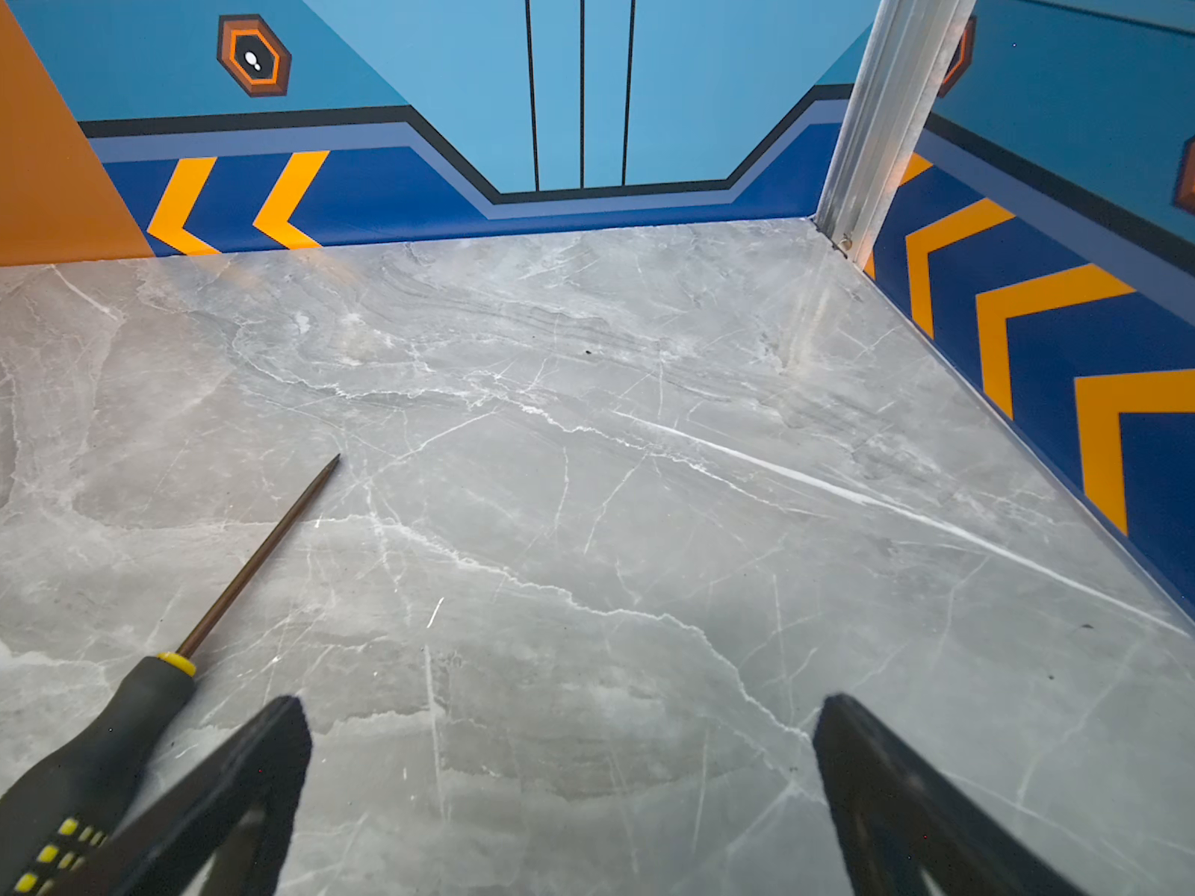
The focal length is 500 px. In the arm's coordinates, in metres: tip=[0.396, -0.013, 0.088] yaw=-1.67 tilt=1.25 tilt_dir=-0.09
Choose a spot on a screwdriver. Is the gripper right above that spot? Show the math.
Screwdriver: pixel (66, 804)
Spot straight below the gripper: (571, 816)
Gap right in the image ≈ -0.138 m
Gap up in the image ≈ 0.000 m
Image right, in the arm's axes = (cos(yaw), sin(yaw)) = (cos(-1.67), sin(-1.67)) = (-0.099, -0.995)
Image up, in the arm's axes = (-sin(yaw), cos(yaw)) = (0.995, -0.099)
Move = gap right × image right + gap up × image up = -0.138 × (-0.099, -0.995) + 0.000 × (0.995, -0.099) = (0.014, 0.137) m
Target = tip + move = (0.396, -0.013) + (0.014, 0.137) = (0.410, 0.124) m
Length of the move = √(0.014² + 0.137²) = 0.138 m
Lined up (within 0.02 m)? 0.138 ≥ 0.02, so no
